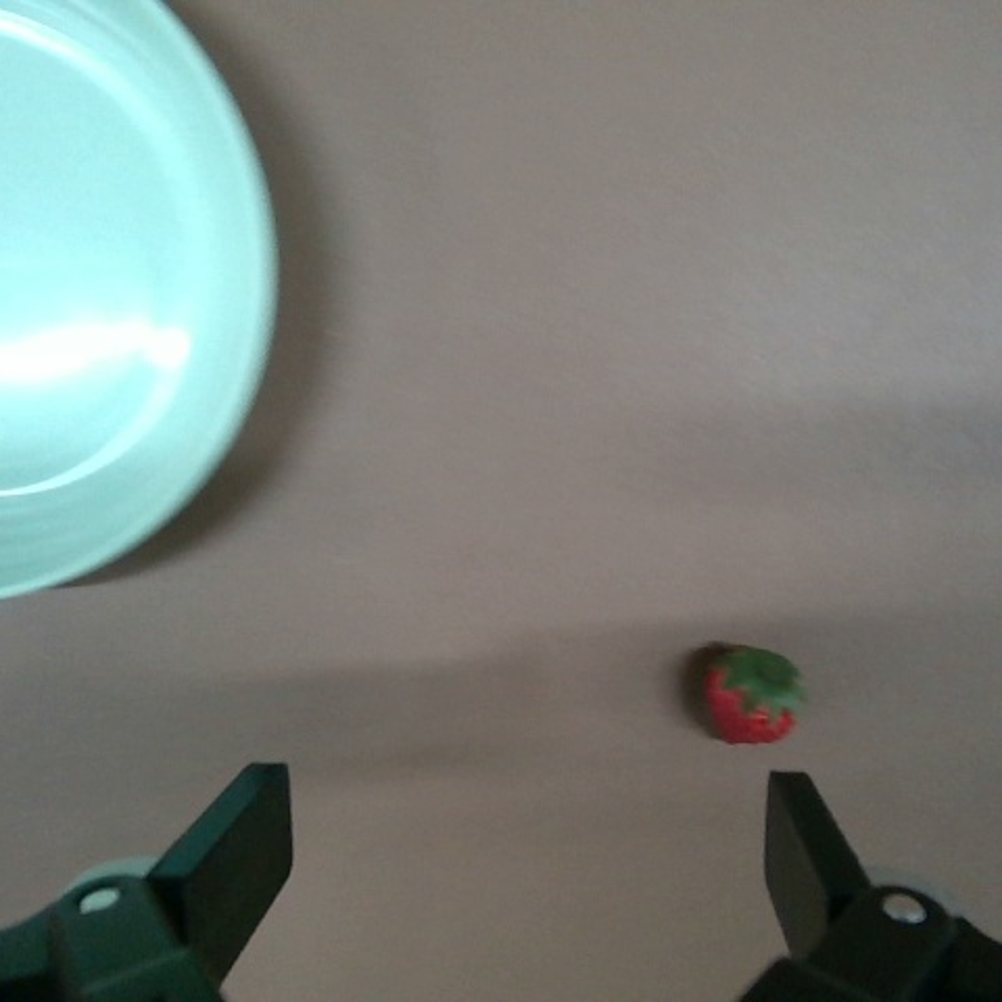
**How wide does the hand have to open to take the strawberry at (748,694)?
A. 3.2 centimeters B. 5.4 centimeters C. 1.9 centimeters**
A

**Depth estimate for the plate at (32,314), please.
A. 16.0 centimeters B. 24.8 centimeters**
B

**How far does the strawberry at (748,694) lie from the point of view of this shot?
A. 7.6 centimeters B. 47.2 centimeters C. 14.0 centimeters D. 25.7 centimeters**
D

